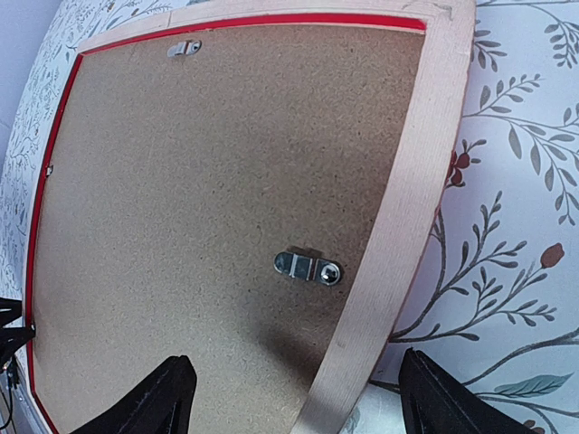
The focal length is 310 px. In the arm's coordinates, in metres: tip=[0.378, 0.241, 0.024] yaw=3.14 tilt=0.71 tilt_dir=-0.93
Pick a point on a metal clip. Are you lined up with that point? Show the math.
Metal clip: pixel (292, 264)
Going straight down, the gripper lands at: (310, 361)
Offset right in the picture ≈ -0.006 m
Offset up in the picture ≈ 0.036 m
Picture right, in the arm's axes = (cos(yaw), sin(yaw)) = (cos(3.14), sin(3.14)) = (-1.000, 0.002)
Picture up, in the arm's axes = (-sin(yaw), cos(yaw)) = (-0.002, -1.000)
Move = offset right · picture right + offset up · picture up = -0.006 · (-1.000, 0.002) + 0.036 · (-0.002, -1.000) = (0.006, -0.036) m
New position = tip + move = (0.378, 0.241) + (0.006, -0.036) = (0.384, 0.205) m
Distance to move = √(0.006² + (-0.036)²) = 0.036 m
Lined up (within 0.02 m)? 0.036 ≥ 0.02, so no
